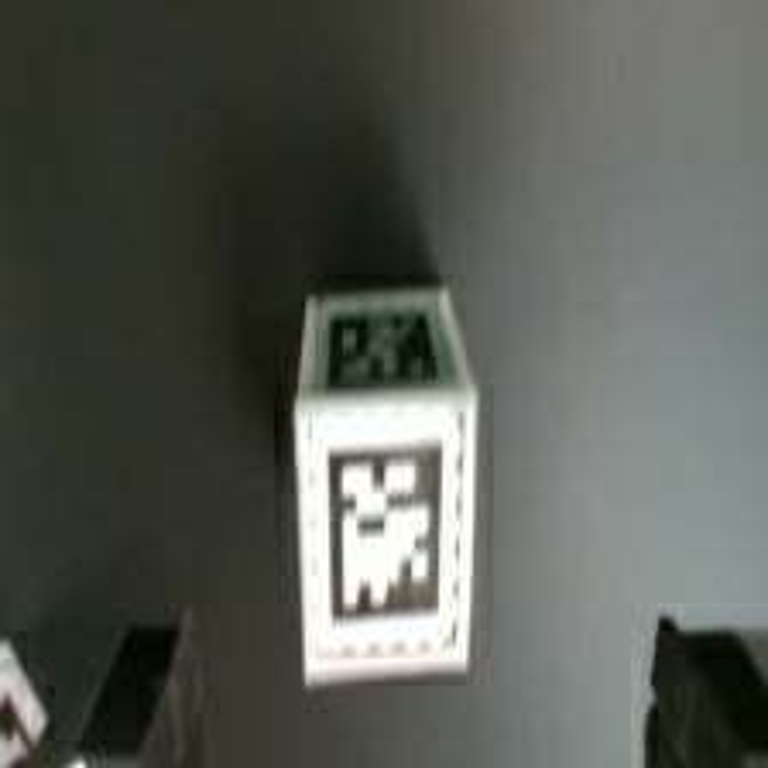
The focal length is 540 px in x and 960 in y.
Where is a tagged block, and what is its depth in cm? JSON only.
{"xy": [385, 416], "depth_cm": 9.2}
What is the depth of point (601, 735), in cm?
15.0
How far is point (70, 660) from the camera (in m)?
0.131
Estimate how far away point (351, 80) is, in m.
0.108
